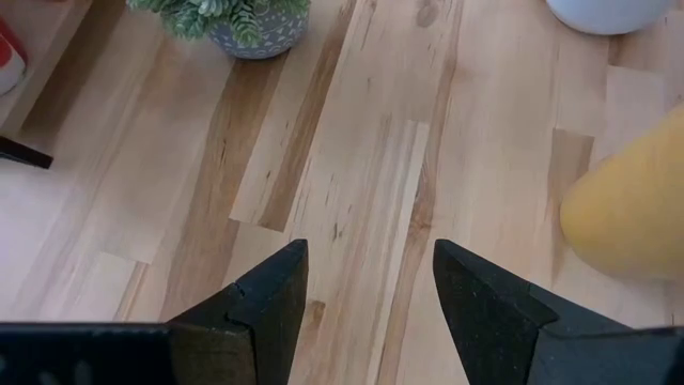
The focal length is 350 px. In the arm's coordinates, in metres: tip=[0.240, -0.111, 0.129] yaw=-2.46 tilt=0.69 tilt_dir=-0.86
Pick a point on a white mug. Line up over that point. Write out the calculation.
White mug: pixel (602, 22)
Where the gripper would land: (365, 289)
Gap right in the image ≈ 0.197 m
Gap up in the image ≈ 0.205 m
Image right, in the arm's axes = (cos(yaw), sin(yaw)) = (cos(-2.46), sin(-2.46)) = (-0.777, -0.630)
Image up, in the arm's axes = (-sin(yaw), cos(yaw)) = (0.630, -0.777)
Move = gap right × image right + gap up × image up = 0.197 × (-0.777, -0.630) + 0.205 × (0.630, -0.777) = (-0.024, -0.283) m
Target = tip + move = (0.240, -0.111) + (-0.024, -0.283) = (0.216, -0.394) m
Length of the move = √((-0.024)² + (-0.283)²) = 0.284 m
Lined up to begin with (within 0.02 m)? 0.284 ≥ 0.02, so no
